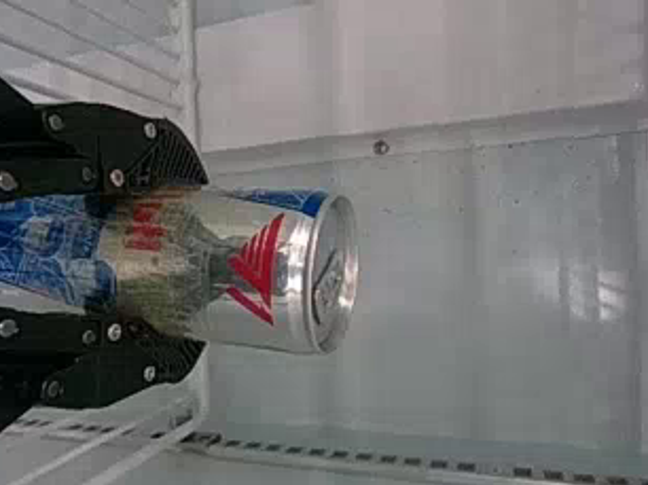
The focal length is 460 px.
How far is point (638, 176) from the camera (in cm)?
25.0
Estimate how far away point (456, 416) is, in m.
0.282
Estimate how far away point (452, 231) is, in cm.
28.0
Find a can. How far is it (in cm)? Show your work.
Location: (221, 263)
Opposite edges: (160, 328), (165, 189)
Apparent size = sqrt((165 - 160)**2 + (328 - 189)**2) = 139 px
Actual size ~ 4.4 cm
Distance = focal length * actual size / apparent size = 460 * 4.4 / 139 = 14.6 cm
